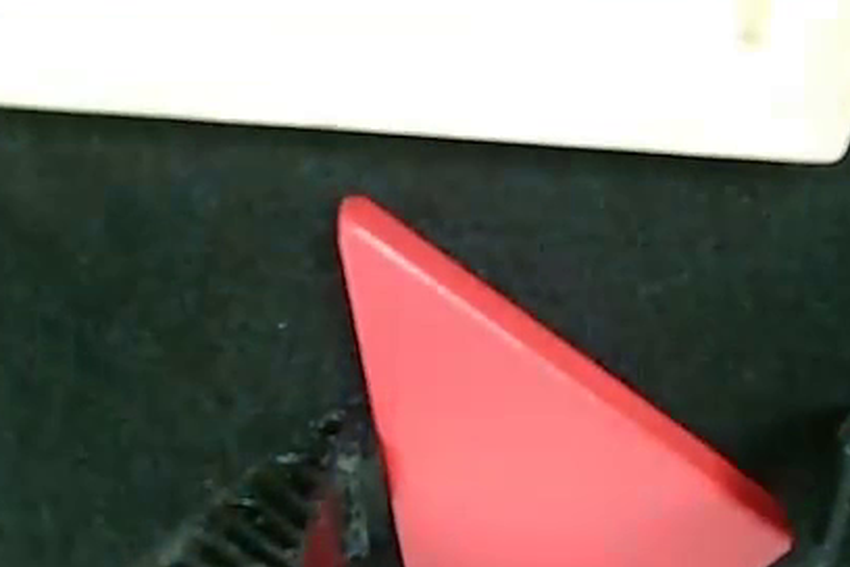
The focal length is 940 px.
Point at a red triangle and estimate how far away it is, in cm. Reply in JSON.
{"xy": [534, 509], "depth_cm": 11.9}
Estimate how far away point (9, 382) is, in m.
0.12
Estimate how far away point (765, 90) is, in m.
0.10
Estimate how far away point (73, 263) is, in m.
0.12
